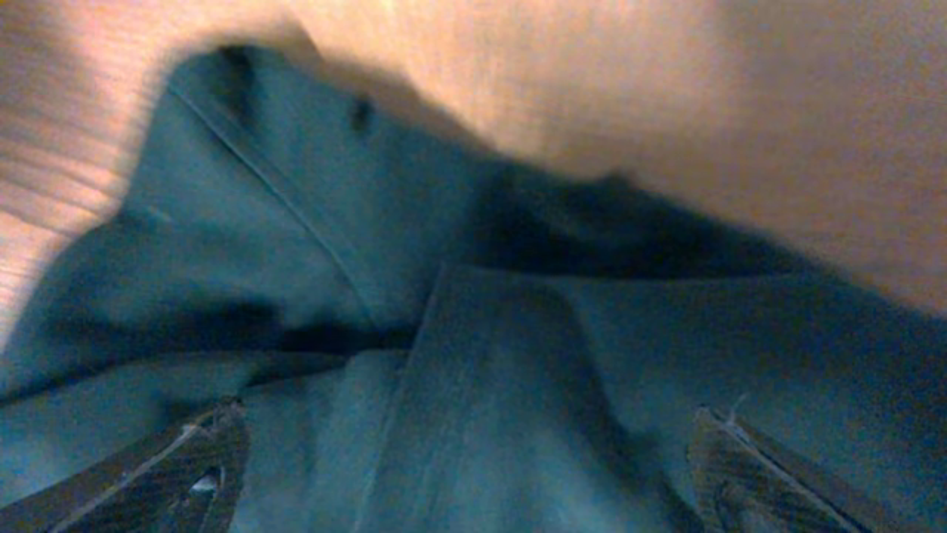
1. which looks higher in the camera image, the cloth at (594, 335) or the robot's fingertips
the cloth at (594, 335)
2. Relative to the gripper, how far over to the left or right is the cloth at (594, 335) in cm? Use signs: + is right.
+4
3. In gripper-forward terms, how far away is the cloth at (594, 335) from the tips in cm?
6
